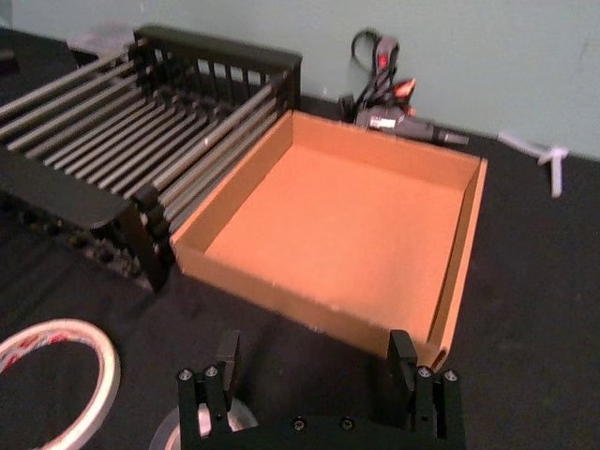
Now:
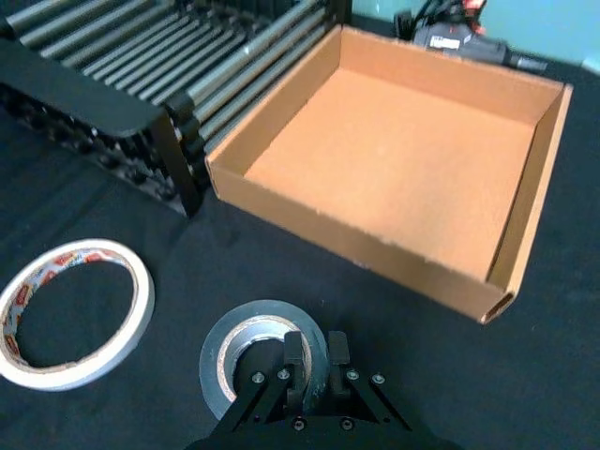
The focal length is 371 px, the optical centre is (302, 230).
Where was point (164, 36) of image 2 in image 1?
[132, 120]
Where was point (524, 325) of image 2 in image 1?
[463, 377]
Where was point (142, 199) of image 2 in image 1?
[109, 277]
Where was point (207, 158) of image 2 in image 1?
[172, 238]
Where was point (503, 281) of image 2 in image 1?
[439, 339]
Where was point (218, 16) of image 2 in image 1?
[183, 101]
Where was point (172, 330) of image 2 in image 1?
[137, 406]
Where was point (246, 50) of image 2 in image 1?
[205, 140]
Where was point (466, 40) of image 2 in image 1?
[400, 120]
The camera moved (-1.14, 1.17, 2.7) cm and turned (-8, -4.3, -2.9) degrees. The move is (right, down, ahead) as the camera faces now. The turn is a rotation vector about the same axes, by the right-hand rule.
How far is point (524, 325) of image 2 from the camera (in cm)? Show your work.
In image 1: (463, 377)
Lens distortion: small
With the camera's turn undone = (463, 377) rotated by (8, 4.3, 2.9) degrees = (482, 332)
Disparity in x = 482 − 524 = -42 px
Pixels from centre = 482 − 302 = 180 px
Depth = (focal length × move right − pixels from centre × move ahead) / disparity = (371 × (-1.14) − 180 × 2.7) / (-42) = (-422.94 − 486) / (-42) = -908.94 / (-42) = 21.6 cm
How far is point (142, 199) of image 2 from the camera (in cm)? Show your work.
In image 1: (109, 277)
Lens distortion: small
With the camera's turn undone = (109, 277) rotated by (8, 4.3, 2.9) degrees = (143, 216)
Disparity in y = 216 − 199 = 17 px
Pixels from centre = 216 − 230 = -14 px
Depth = (focal length × move down − pixels from centre × move ahead) / disparity = (371 × 1.17 − (-14) × 2.7) / 17 = (434.07 − (-37.8)) / 17 = 471.87 / 17 = 27.8 cm
